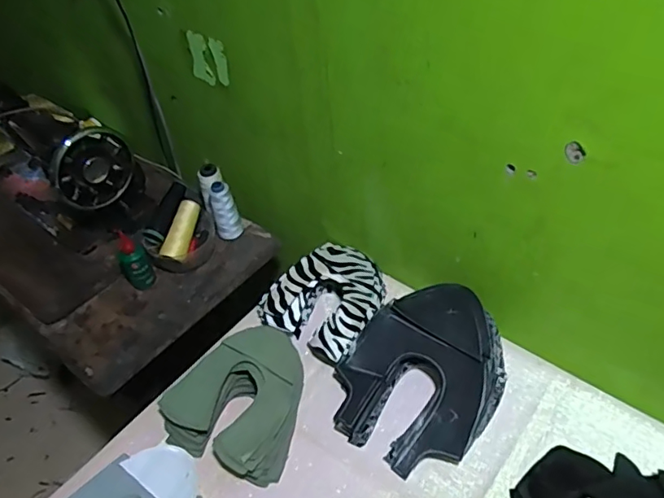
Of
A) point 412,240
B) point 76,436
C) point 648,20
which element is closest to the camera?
point 648,20

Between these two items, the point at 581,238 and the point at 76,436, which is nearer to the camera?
the point at 581,238

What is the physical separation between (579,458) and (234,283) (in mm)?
587

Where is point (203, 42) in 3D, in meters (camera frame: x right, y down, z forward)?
(-0.207, -0.331, 0.859)

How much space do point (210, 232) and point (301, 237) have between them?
0.166 meters

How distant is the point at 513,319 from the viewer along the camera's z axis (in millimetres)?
760

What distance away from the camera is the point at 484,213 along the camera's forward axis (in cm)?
67.1

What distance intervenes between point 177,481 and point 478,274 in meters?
0.474

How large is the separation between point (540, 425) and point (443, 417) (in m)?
0.133

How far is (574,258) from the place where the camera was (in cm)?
63.7

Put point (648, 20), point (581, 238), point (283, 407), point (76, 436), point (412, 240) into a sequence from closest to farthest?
point (648, 20) < point (581, 238) < point (283, 407) < point (412, 240) < point (76, 436)

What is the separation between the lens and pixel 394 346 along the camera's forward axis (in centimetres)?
72.3

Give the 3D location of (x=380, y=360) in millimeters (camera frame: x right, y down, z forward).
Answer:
(65, 151, 724)

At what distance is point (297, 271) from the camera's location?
82.9 cm

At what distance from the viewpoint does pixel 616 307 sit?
64.3 cm

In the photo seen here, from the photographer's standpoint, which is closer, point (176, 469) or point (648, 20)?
point (648, 20)

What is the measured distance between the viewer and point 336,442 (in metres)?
0.701

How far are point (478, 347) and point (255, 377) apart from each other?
0.294 metres

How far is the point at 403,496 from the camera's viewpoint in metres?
0.643

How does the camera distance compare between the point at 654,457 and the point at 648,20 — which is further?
the point at 654,457

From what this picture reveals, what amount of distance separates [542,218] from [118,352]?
2.085 ft

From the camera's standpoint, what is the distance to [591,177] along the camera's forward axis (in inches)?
21.48

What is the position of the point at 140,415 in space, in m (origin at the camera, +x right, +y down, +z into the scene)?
(-0.269, 0.233, 0.752)
